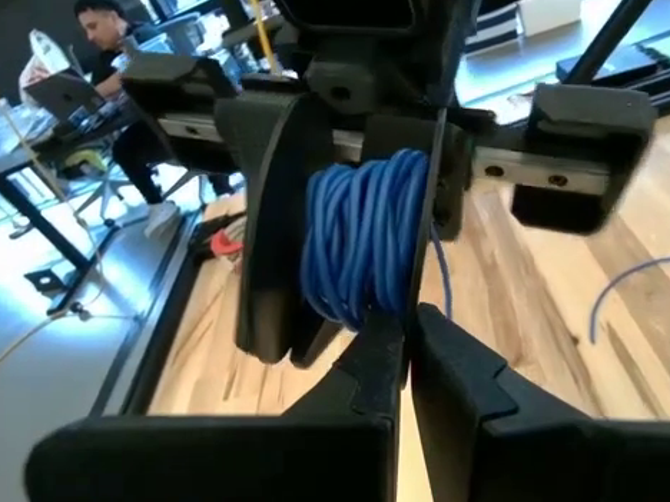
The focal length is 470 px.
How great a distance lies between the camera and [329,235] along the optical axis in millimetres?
122

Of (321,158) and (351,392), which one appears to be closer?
(351,392)

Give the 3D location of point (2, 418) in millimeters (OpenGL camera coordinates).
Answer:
(-1499, -756, -2128)

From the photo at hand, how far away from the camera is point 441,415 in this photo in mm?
75

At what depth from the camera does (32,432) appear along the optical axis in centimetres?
197.0

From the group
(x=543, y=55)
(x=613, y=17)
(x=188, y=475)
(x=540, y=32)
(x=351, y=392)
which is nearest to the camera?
(x=188, y=475)

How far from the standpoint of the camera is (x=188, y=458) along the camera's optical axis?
0.036 m

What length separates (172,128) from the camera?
0.192 meters

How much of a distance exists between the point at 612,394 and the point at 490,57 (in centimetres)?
290.4

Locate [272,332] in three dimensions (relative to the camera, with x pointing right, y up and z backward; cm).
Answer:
(-1.7, -2.3, -13.1)

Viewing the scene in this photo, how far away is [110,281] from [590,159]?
2.973 m

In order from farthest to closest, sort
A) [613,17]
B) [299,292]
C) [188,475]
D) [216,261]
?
[216,261]
[613,17]
[299,292]
[188,475]

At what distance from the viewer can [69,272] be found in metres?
2.967

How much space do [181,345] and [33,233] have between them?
3.918m

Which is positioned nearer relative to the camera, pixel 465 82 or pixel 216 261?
pixel 216 261

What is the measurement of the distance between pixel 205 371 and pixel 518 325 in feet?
1.138

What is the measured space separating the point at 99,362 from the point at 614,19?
2306 millimetres

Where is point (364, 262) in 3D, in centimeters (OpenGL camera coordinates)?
(0.7, -0.3, -11.5)

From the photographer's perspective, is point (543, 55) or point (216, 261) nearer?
point (216, 261)

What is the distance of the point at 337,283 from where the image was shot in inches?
4.75

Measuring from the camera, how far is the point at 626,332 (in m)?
0.368

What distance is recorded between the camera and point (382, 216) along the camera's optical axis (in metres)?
0.114
